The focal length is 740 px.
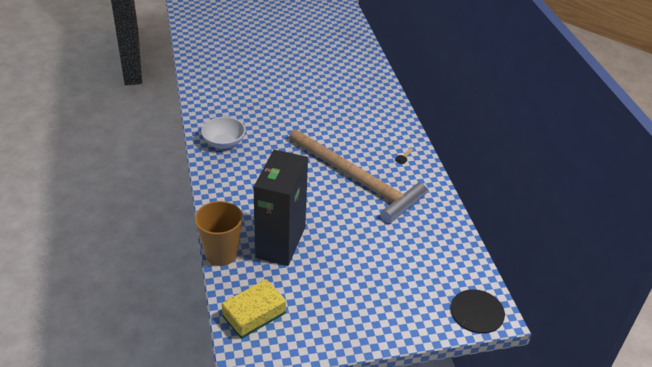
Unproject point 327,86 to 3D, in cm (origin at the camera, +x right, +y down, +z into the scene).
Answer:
(0.4, -22.1, 169.2)

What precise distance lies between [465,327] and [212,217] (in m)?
0.460

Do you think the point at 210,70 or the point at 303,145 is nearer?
the point at 303,145

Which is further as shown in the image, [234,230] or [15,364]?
[15,364]

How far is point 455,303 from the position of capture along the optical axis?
4.034 ft

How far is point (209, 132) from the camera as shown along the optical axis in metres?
1.525

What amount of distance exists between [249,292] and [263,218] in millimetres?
122

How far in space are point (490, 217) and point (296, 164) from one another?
64.3 centimetres

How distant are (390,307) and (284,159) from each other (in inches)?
11.85

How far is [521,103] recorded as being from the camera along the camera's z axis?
1.481 metres

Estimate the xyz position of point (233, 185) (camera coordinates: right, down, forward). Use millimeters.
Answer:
(-178, 3, 1427)

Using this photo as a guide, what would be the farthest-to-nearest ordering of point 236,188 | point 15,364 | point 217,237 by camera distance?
point 15,364
point 236,188
point 217,237

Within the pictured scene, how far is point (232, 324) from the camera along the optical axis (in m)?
1.166

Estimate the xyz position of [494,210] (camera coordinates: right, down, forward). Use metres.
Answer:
(0.378, 0.060, 1.667)

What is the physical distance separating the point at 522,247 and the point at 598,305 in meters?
0.280

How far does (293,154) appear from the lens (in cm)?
124.2

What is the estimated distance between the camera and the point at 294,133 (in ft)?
4.978

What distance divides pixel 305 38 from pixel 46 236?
1098 mm

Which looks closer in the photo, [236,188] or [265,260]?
[265,260]

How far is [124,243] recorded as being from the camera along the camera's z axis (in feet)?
7.639

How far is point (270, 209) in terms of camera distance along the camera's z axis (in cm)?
120.1

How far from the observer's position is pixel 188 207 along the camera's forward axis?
2461 millimetres

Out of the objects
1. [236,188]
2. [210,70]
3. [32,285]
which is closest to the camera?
[236,188]
